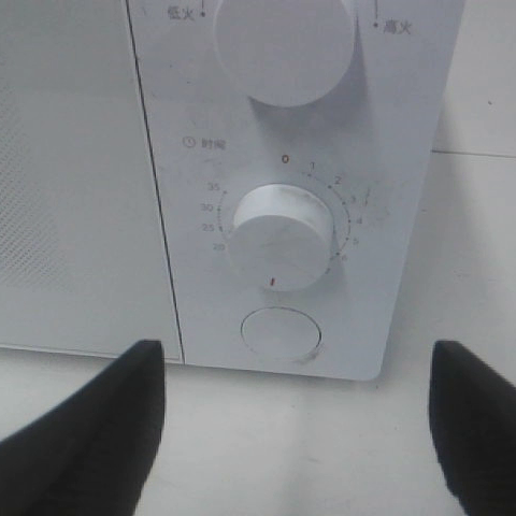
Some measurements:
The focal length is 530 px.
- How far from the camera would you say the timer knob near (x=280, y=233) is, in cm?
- Its depth is about 18.1 cm.
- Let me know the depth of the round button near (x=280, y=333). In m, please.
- Looks like 0.238 m.
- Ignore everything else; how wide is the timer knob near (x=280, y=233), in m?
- roughly 0.034 m
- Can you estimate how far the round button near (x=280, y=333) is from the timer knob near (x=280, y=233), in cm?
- 7.3 cm
